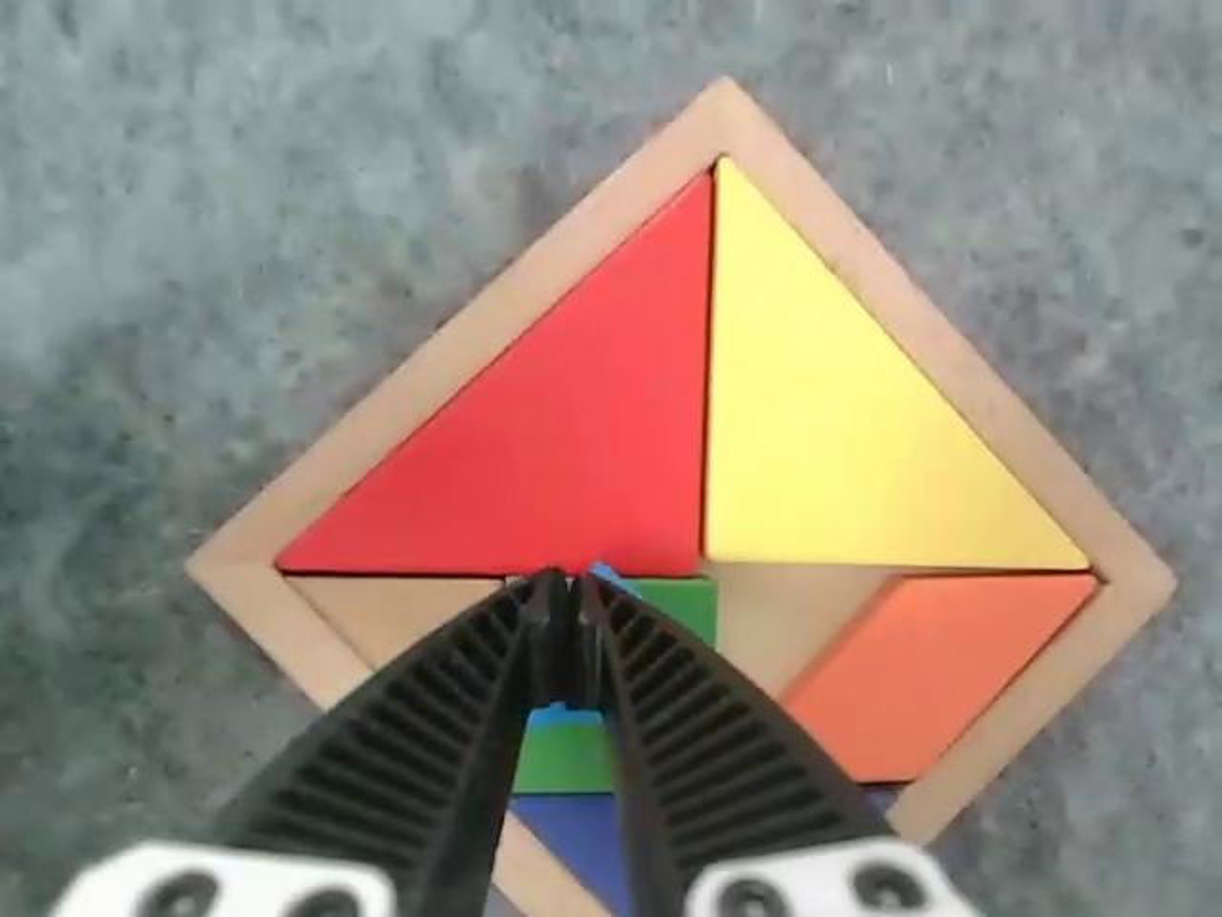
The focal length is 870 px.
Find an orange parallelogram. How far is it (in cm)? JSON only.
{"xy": [936, 648], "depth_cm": 15.4}
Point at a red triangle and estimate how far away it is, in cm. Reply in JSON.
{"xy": [554, 442], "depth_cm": 14.6}
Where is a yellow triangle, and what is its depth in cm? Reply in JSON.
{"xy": [823, 419], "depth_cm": 15.0}
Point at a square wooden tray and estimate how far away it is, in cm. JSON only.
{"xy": [459, 362], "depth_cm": 14.6}
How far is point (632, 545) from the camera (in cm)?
14.7
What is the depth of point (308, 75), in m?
0.15
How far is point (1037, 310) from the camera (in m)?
0.16
